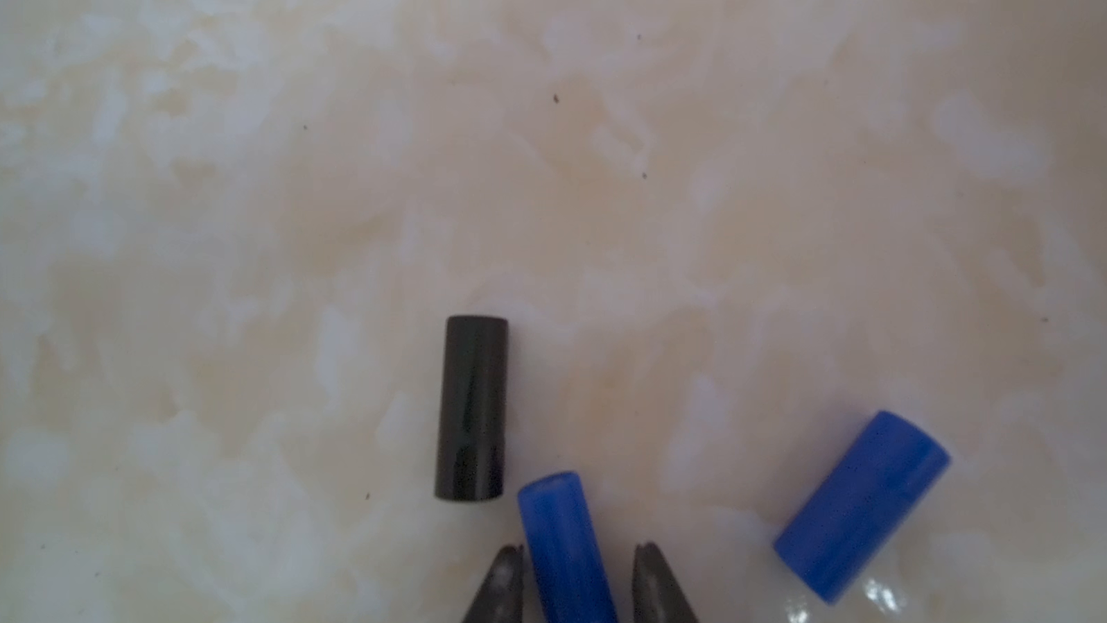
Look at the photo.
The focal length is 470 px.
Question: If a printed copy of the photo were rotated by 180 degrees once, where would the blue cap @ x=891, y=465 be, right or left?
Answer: left

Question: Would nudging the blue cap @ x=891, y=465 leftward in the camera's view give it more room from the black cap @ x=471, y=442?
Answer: no

